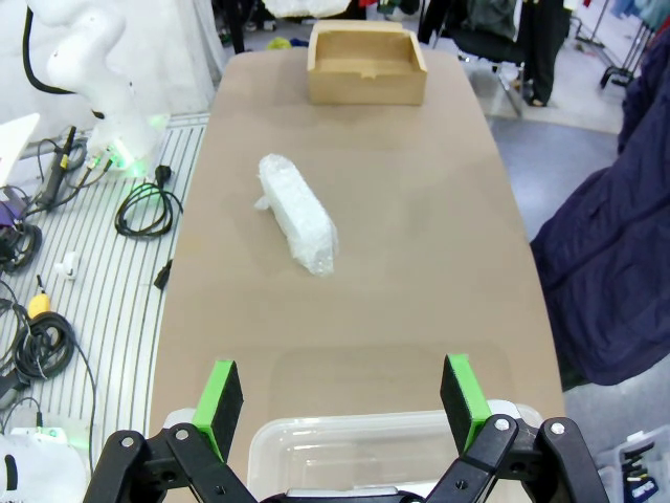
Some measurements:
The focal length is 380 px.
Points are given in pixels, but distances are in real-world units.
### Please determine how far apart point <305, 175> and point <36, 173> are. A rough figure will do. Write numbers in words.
one hundred two centimetres

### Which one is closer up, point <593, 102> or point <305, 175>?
point <305, 175>

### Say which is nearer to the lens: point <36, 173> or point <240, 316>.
point <240, 316>

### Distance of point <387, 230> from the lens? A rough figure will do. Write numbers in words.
sixty-one centimetres

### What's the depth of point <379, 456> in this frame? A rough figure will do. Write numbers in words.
forty-five centimetres

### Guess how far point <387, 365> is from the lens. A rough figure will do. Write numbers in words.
fifty-one centimetres

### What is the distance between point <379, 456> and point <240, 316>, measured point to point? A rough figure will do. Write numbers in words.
twenty-eight centimetres

